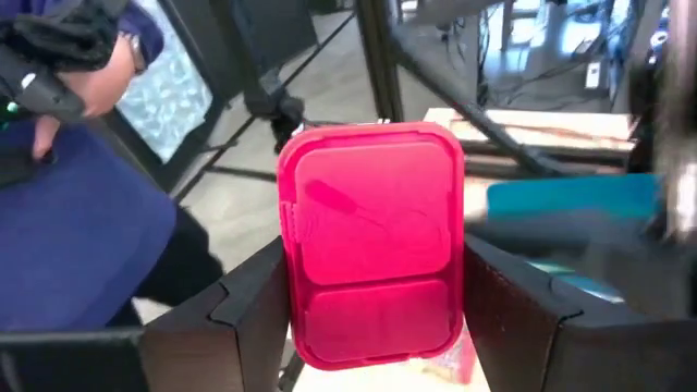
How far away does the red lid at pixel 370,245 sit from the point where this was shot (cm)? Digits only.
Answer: 8.9
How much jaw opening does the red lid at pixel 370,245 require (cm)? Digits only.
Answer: 4.5
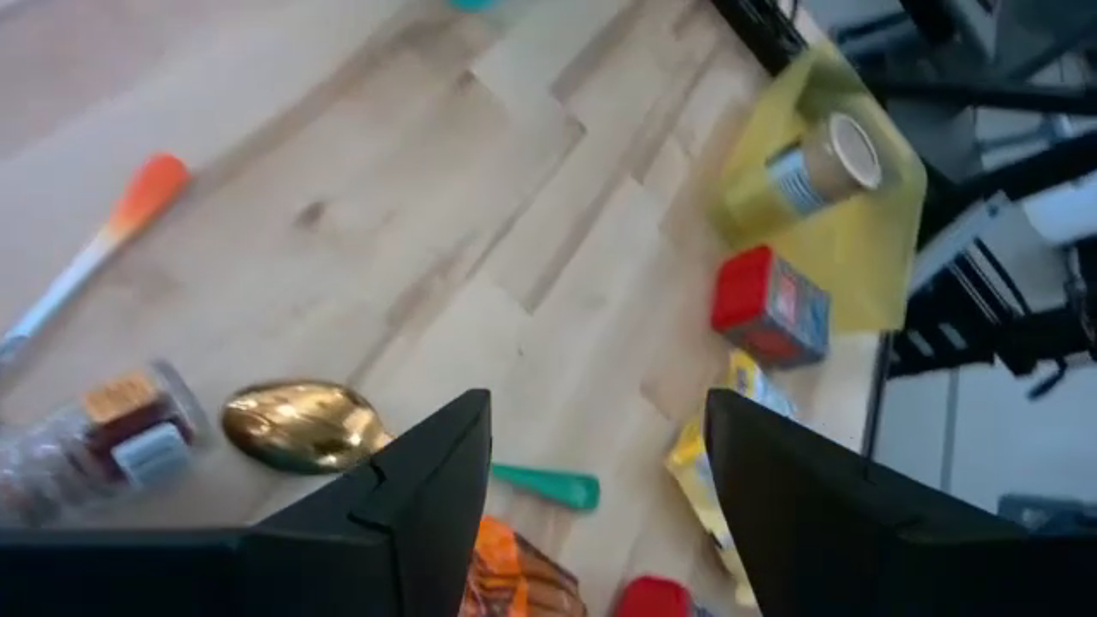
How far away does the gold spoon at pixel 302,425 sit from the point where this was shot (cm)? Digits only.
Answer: 23.9
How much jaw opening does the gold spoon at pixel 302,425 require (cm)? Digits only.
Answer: 4.1
